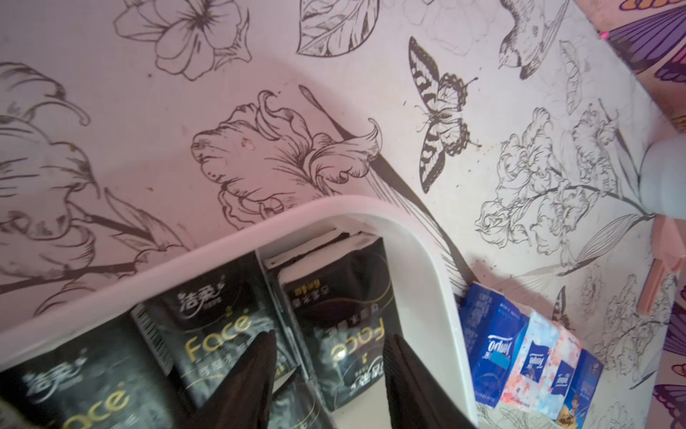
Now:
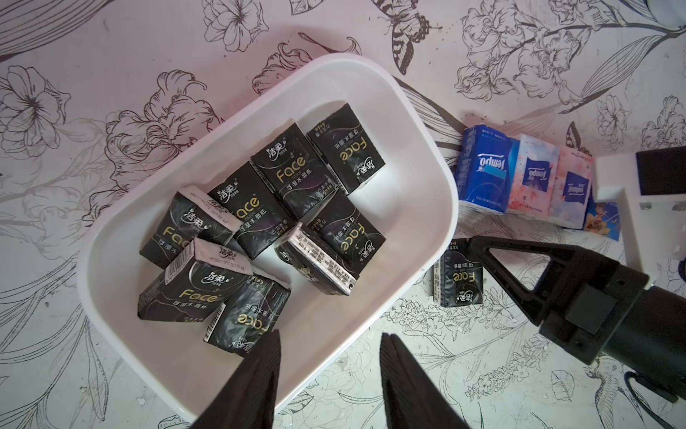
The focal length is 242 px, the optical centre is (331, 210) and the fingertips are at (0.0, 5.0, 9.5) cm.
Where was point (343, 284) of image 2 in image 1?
out of view
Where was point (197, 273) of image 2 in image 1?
out of view
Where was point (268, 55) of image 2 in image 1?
[237, 103]
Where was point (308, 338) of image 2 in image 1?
out of view
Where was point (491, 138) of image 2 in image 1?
[506, 316]
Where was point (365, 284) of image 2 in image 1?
out of view
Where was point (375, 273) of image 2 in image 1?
out of view
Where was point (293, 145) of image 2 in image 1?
[237, 292]
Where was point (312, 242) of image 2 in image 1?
out of view
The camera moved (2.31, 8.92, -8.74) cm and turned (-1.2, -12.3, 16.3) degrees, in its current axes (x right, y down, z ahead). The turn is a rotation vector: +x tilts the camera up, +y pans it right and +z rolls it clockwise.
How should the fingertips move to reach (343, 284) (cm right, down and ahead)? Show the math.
In image 1: out of view, so can't triangulate
Depth by eye ≈ 18.4 cm
Right of the camera ≈ 0.9 cm
Down from the camera ≈ 5.3 cm
Offset = (right, down, depth) - fingertips = (0.9, 5.3, 18.4) - (0.0, 5.0, 9.5) = (0.9, 0.3, 8.9) cm
Between the fingers? no
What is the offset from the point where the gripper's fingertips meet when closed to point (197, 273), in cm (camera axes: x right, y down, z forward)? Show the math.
In image 1: out of view, so can't triangulate
Depth by eye ≈ 15.5 cm
Right of the camera ≈ -8.6 cm
Down from the camera ≈ 3.8 cm
Offset = (right, down, depth) - fingertips = (-8.6, 3.8, 15.5) - (0.0, 5.0, 9.5) = (-8.6, -1.2, 6.0) cm
Between the fingers? no
